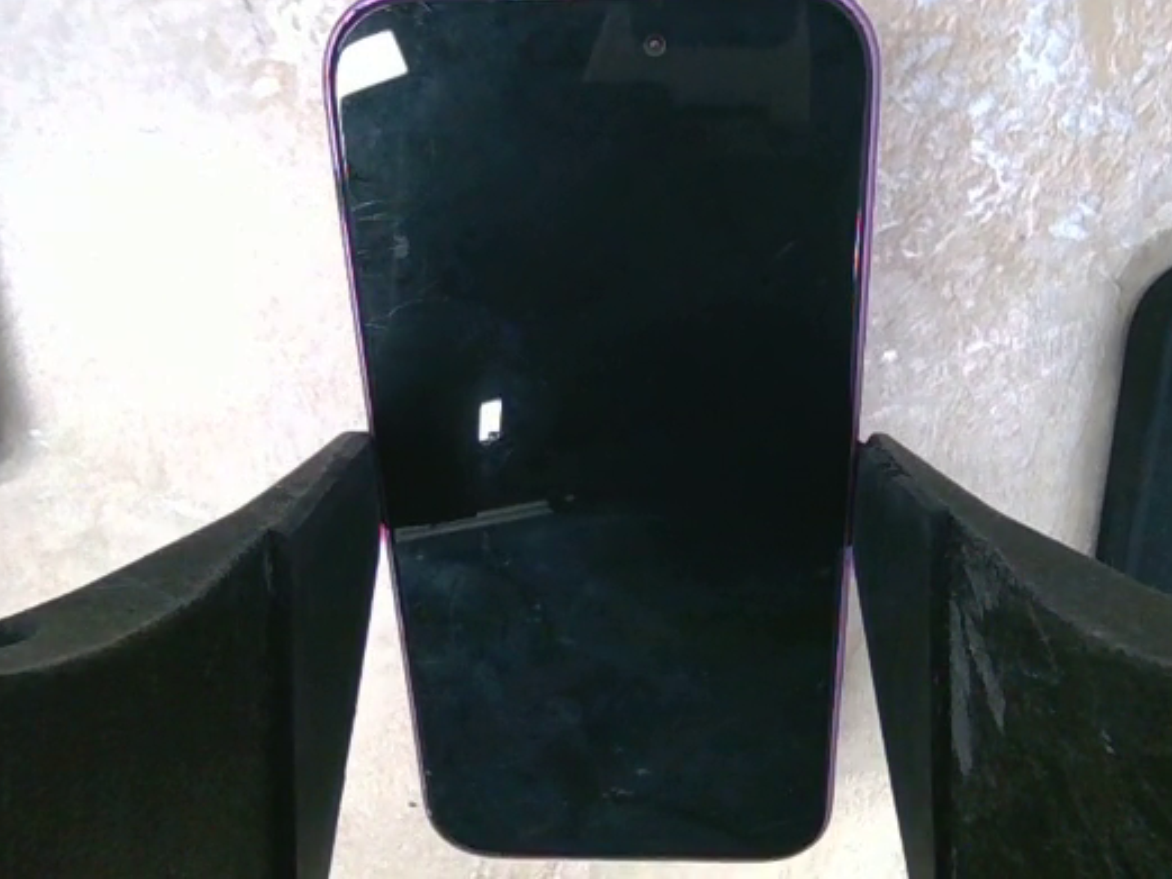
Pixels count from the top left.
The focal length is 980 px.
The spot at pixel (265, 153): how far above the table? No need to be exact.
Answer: 0 centimeters
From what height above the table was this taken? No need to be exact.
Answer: 16 centimeters
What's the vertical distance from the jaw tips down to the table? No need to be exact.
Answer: 2 centimeters
